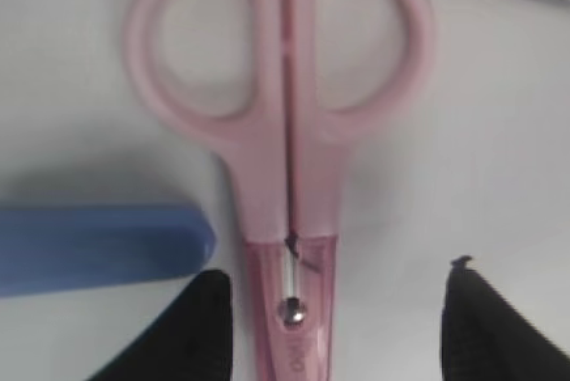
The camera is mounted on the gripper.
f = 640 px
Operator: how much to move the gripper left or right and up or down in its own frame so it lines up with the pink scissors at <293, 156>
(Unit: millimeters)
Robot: left by 9 millimeters / up by 27 millimeters
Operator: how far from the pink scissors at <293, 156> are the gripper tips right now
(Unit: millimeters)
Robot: around 31 millimeters
